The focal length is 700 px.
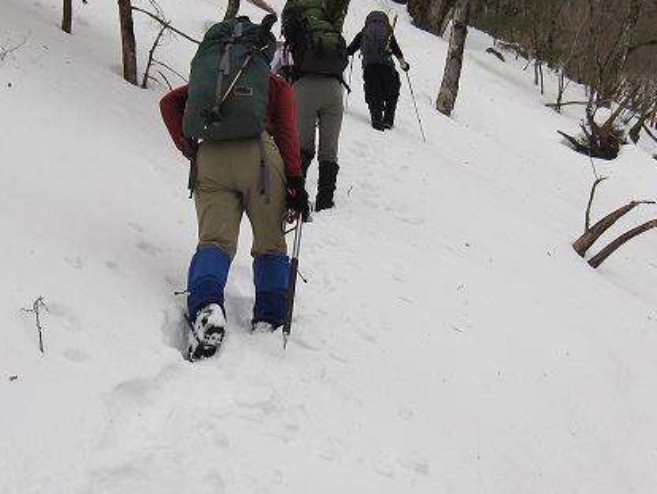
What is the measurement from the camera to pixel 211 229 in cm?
334

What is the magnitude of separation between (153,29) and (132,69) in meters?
2.12

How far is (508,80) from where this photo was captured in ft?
55.9

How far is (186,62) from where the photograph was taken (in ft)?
26.3

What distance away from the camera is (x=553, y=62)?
819 inches

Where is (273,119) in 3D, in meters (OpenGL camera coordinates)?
(-0.28, 0.66, -3.61)

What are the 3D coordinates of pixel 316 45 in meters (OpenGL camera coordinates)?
(-0.09, 1.55, -5.34)

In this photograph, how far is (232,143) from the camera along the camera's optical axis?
11.2ft

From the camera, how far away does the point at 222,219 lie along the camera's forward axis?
335cm

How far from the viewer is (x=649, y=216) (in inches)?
379

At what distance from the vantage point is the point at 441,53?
1537cm

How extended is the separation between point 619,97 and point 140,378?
19.8 meters

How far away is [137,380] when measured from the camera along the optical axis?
9.22 ft

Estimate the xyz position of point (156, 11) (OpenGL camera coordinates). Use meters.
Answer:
(-2.27, 3.12, -9.25)
